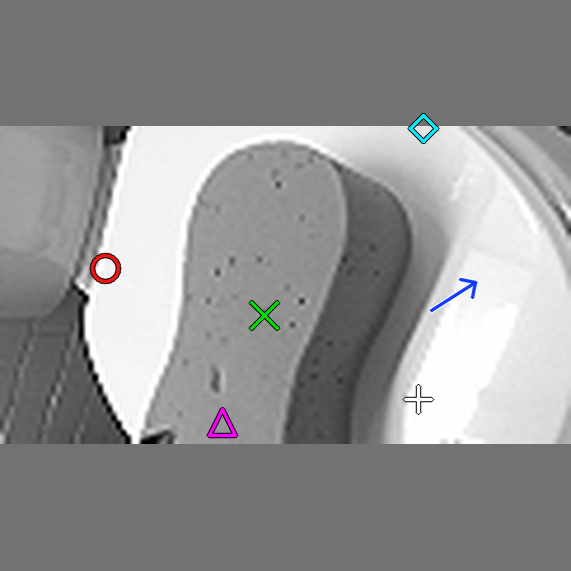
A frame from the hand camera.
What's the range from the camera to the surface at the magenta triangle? about 0.226 m
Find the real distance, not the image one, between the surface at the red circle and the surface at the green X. about 0.289 m
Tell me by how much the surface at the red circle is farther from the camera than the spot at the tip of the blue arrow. about 0.232 m
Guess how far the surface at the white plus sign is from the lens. about 0.211 m
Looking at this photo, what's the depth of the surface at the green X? about 0.219 m
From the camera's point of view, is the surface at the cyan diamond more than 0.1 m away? yes
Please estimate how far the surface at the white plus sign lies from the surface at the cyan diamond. about 0.140 m
